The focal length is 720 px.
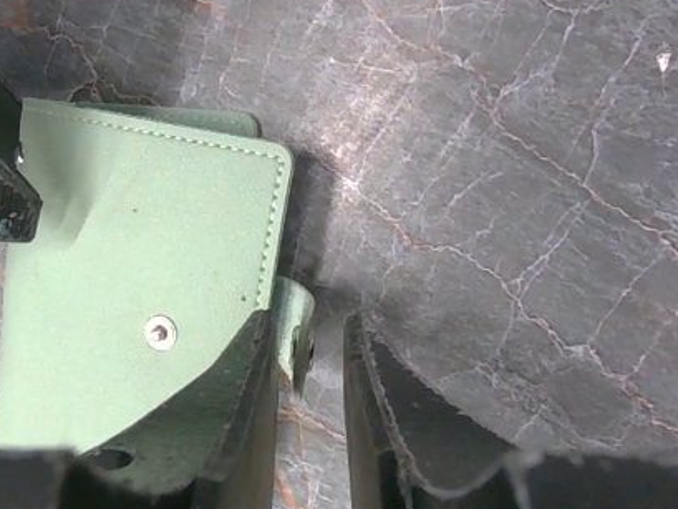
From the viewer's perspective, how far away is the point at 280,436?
0.19 m

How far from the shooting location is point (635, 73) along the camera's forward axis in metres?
0.16

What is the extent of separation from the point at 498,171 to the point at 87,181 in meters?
0.10

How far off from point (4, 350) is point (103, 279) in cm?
4.4

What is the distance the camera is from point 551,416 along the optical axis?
0.17 meters

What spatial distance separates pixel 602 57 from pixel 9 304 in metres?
0.17

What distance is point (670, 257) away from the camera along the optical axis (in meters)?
0.16

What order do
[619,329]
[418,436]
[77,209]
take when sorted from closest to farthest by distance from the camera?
[418,436] → [619,329] → [77,209]

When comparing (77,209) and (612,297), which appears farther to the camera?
(77,209)

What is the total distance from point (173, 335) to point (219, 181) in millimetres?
42

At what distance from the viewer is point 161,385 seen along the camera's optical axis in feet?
0.61

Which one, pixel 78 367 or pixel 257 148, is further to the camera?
pixel 78 367

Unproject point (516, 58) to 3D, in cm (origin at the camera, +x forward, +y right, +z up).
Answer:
(16.9, 4.2, 4.6)

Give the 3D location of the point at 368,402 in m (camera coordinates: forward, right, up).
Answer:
(0.097, 0.004, -0.020)

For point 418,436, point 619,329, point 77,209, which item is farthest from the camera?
point 77,209

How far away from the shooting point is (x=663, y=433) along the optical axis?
16.4 cm

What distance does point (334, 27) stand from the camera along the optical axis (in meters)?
0.18

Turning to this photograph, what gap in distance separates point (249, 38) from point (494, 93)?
0.219 ft

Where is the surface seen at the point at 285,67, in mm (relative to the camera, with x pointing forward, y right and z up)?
(187, -14, 49)

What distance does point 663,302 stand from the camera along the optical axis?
16.2 cm

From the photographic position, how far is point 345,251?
0.607ft

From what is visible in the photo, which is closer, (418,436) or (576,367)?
(418,436)

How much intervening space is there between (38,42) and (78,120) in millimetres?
43
